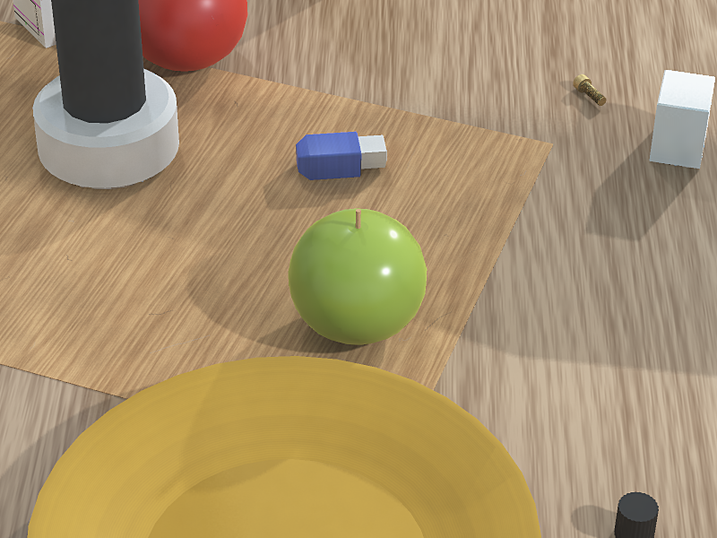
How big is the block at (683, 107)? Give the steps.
Physical span ≈ 5.1 cm
Edges: (674, 164), (689, 73)
Span in the image = sqrt((689 - 674)^2 + (164 - 73)^2) = 92 px
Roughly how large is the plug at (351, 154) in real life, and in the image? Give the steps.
Physical span ≈ 4.9 cm
Edges: (296, 158), (385, 152)
Span in the image = sqrt((385 - 296)^2 + (158 - 152)^2) = 89 px
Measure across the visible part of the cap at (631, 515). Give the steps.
Physical span ≈ 1.7 cm
Edges: (616, 513), (656, 519)
Span in the image = sqrt((656 - 616)^2 + (519 - 513)^2) = 40 px
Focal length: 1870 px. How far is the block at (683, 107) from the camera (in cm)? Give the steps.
Distance from the camera = focal length * physical span / span in the image = 1870 * 5.1 / 92 = 103.7 cm
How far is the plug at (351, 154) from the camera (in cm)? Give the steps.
Distance from the camera = focal length * physical span / span in the image = 1870 * 4.9 / 89 = 103.0 cm
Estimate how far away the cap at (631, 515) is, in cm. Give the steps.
Distance from the camera = focal length * physical span / span in the image = 1870 * 1.7 / 40 = 79.5 cm
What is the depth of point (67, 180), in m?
1.005
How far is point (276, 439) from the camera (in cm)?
85.5
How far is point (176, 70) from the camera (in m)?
1.082
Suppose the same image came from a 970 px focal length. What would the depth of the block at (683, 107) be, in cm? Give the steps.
Distance from the camera = focal length * physical span / span in the image = 970 * 5.1 / 92 = 53.8 cm
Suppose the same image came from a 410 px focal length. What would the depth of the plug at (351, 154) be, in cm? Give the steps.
Distance from the camera = focal length * physical span / span in the image = 410 * 4.9 / 89 = 22.6 cm
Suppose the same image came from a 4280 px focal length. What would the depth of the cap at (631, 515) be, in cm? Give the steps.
Distance from the camera = focal length * physical span / span in the image = 4280 * 1.7 / 40 = 181.9 cm
